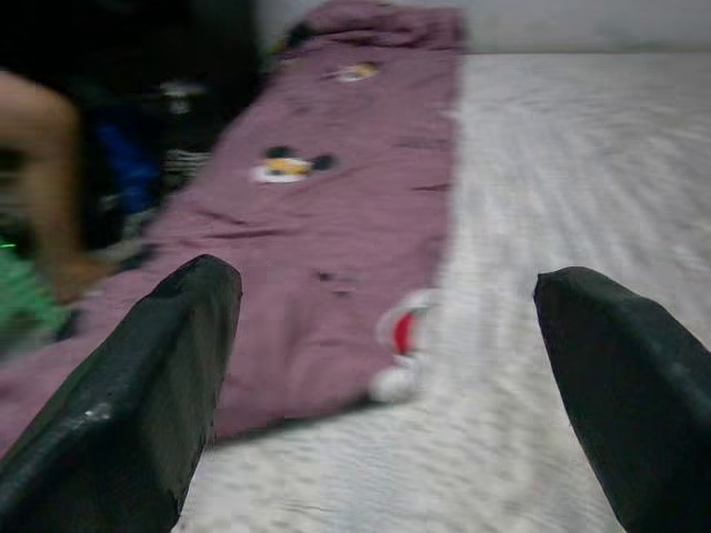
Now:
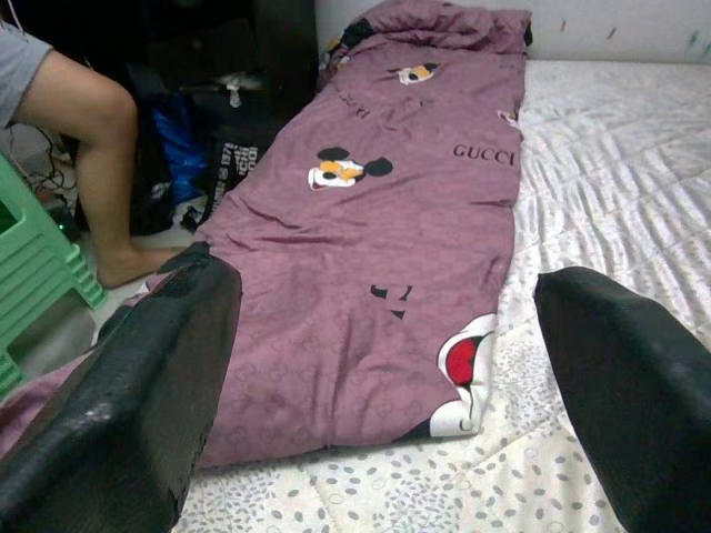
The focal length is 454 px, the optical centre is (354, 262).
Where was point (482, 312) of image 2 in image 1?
[421, 287]
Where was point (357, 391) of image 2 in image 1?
[304, 365]
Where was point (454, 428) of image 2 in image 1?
[398, 391]
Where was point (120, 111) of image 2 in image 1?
[62, 123]
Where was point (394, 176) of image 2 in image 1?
[338, 169]
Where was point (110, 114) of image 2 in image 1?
[51, 127]
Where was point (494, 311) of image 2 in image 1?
[433, 285]
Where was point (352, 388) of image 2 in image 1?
[299, 362]
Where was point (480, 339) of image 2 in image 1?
[420, 311]
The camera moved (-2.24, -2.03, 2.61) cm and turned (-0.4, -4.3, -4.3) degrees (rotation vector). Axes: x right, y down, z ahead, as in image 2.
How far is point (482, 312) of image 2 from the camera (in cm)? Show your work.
In image 1: (421, 287)
Lens distortion: small
Corrected for the turn = (421, 287) rotated by (0.4, 4.3, 4.3) degrees = (454, 290)
Shift in x = 454 - 482 = -28 px
Pixels from centre = 454 - 354 = 100 px
Depth = (focal length · move right - pixels from centre · move ahead) / shift = (454 · (-2.24) - 100 · 2.61) / (-28) = (-1016.96 - 261) / (-28) = -1277.96 / (-28) = 45.6 cm
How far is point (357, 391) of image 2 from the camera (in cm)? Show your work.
In image 1: (304, 365)
Lens distortion: small
Corrected for the turn = (304, 365) rotated by (0.4, 4.3, 4.3) degrees = (331, 358)
Shift in y = 358 - 391 = -33 px
Pixels from centre = 358 - 262 = 96 px
Depth = (focal length · move down - pixels from centre · move ahead) / shift = (454 · (-2.03) - 96 · 2.61) / (-33) = (-921.62 - 250.56) / (-33) = -1172.18 / (-33) = 35.5 cm
